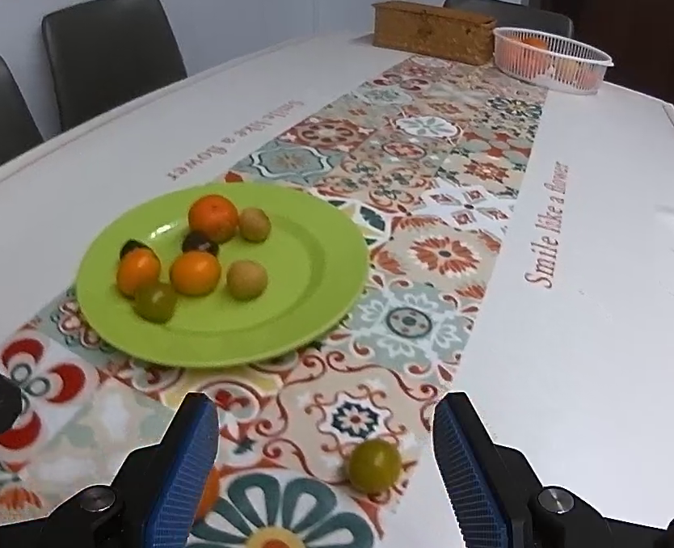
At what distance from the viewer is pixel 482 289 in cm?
37.2

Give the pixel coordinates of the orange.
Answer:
(208, 493)

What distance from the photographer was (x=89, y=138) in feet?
1.951

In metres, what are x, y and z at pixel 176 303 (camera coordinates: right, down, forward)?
(-0.114, 0.021, 0.341)

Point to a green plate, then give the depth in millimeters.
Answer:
(303, 270), 374 millimeters

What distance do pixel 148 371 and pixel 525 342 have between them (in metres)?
0.254

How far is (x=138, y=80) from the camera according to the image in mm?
1115

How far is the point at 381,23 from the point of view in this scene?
98.6 centimetres

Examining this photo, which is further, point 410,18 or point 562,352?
point 410,18

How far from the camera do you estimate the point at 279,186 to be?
1.575 ft

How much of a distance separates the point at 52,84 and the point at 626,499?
1.293 meters

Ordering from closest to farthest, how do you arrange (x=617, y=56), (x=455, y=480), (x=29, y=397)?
(x=455, y=480) → (x=29, y=397) → (x=617, y=56)

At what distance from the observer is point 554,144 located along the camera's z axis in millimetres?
619

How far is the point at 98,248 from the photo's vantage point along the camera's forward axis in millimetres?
366

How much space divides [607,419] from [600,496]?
5.9cm

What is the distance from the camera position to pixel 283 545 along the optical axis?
0.214 m

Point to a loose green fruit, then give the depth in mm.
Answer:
[373,465], 232 mm

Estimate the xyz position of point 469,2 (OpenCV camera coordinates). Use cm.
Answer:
(35.8, -72.6, 116.1)

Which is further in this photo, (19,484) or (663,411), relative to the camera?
(663,411)

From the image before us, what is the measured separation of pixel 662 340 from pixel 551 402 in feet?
0.431
